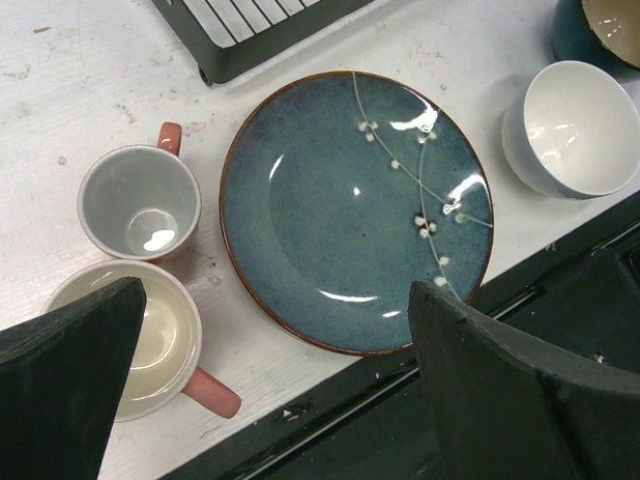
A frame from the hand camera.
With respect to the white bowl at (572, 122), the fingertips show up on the left side of the frame.
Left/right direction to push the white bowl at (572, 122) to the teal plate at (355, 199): left.
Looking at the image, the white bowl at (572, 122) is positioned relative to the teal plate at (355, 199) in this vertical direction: up.
